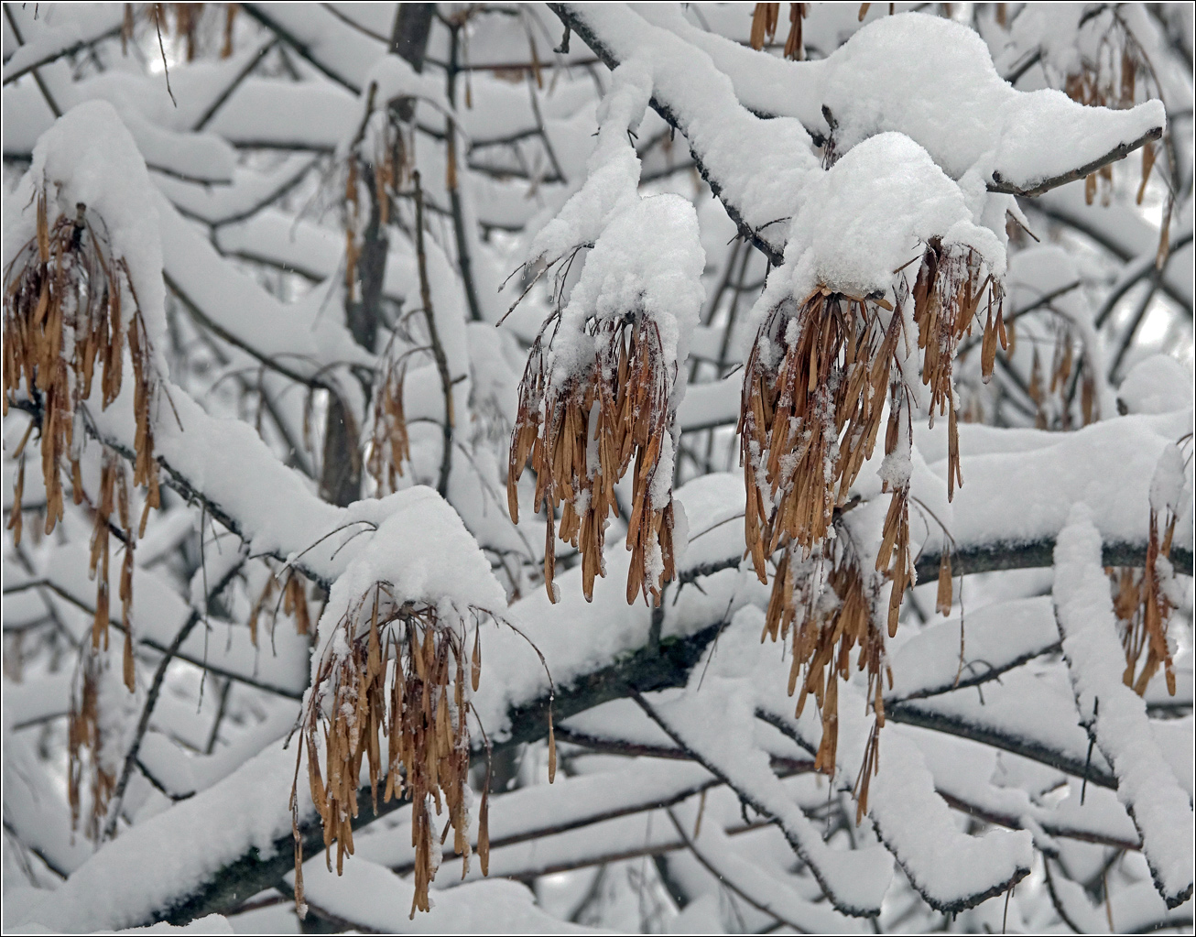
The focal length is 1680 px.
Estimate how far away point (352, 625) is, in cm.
86.8
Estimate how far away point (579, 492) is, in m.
0.770
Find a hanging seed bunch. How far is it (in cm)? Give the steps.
Position in the image: (825, 457)
Edges: (820, 768), (935, 242)
Size in the image = √((935 − 820)² + (768 − 242)²) = 538 px
Actual size ≈ 24.2 cm
Distance from the camera = focal length × actual size ÷ size in the image = 1680 × 24.2 ÷ 538 = 75.6 cm
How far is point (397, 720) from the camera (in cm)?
84.6
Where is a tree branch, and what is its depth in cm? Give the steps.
Position in the image: (1074, 172)
Edges: (989, 190), (1161, 136)
Size in the image = √((1161 − 989)² + (190 − 136)²) = 180 px
Actual size ≈ 8.4 cm
Distance from the camera = focal length × actual size ÷ size in the image = 1680 × 8.4 ÷ 180 = 78.4 cm
